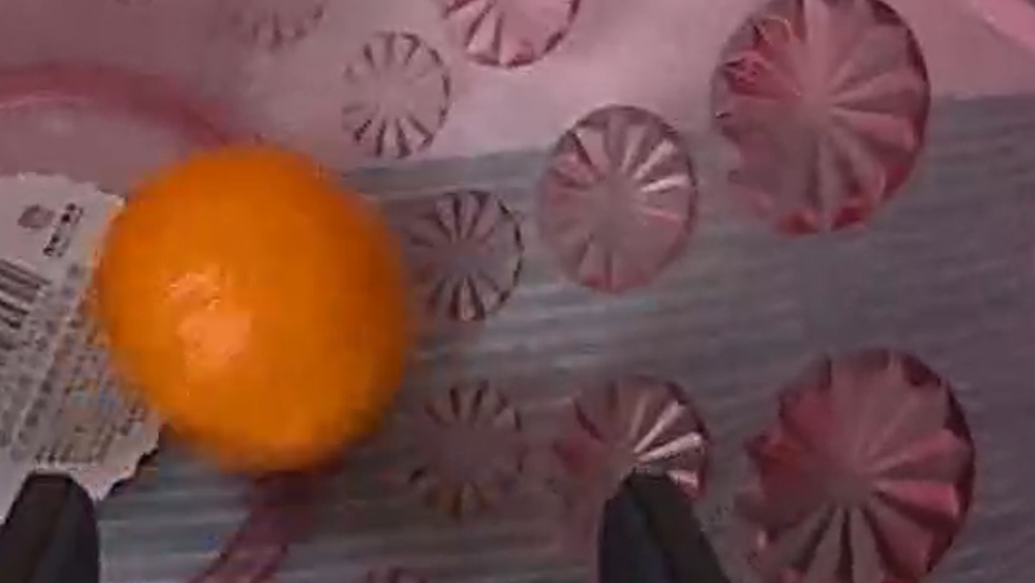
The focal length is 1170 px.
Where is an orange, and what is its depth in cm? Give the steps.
Position in the image: (251, 291)
Edges: (122, 208), (388, 403)
Apparent span = sqrt((388 - 122)^2 + (403 - 208)^2) = 330 px
Physical span ≈ 3.9 cm
Distance = focal length * physical span / apparent span = 1170 * 3.9 / 330 = 13.8 cm
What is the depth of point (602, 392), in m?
0.142
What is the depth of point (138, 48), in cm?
18.3
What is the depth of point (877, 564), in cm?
10.7
